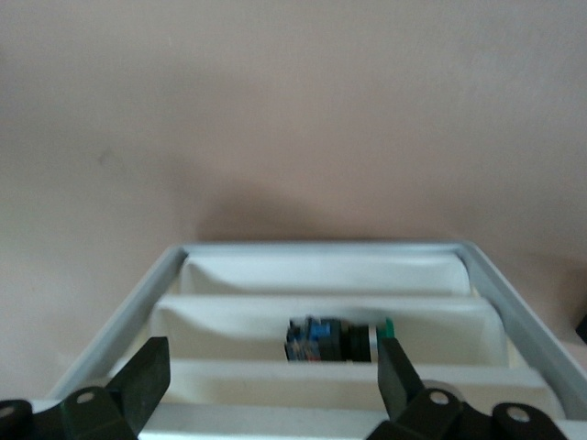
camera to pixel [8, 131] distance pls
13.1 in

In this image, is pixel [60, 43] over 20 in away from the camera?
no

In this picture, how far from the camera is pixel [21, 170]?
13.7 in

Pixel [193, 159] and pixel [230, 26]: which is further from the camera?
pixel [193, 159]

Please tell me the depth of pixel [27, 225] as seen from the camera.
14.7 in

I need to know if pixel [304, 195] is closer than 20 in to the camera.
yes

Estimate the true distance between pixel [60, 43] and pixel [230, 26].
5.8 in

